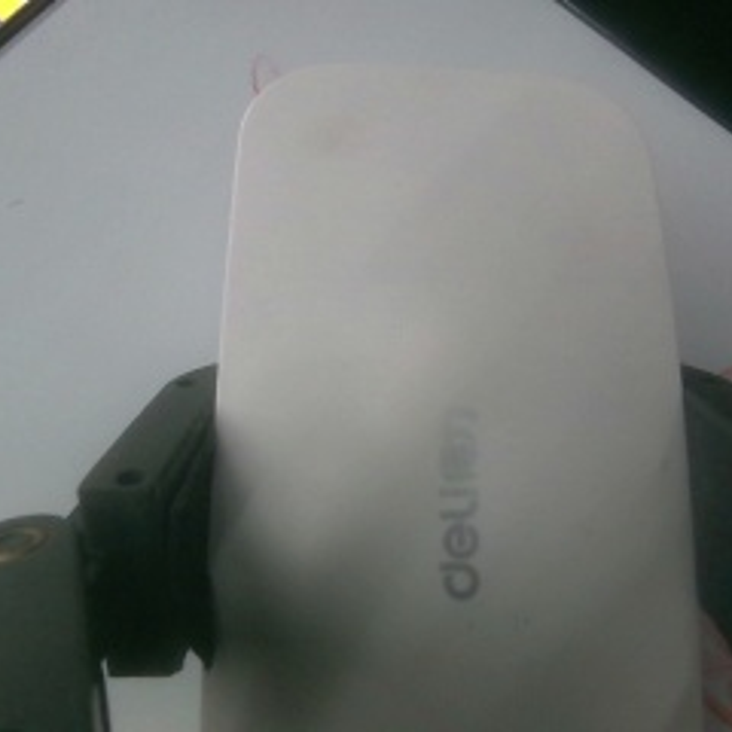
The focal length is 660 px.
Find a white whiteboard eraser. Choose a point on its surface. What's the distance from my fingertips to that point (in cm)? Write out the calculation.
Where the fingertips would meet: pixel (435, 410), depth ≈ 11.4 cm
White whiteboard eraser: pixel (452, 541), depth ≈ 7.8 cm
Forward = object depth - fingertip depth = 7.8 - 11.4 = -3.6 cm
Right of the fingertips ≈ -0.1 cm
Down from the fingertips ≈ 1.3 cm
Straight-line distance = sqrt(forward^2 + right^2 + down^2) = sqrt((-3.6)^2 + (-0.1)^2 + 1.3^2) = 3.8 cm
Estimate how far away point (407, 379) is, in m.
0.082
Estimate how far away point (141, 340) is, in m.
0.117
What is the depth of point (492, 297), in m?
0.084
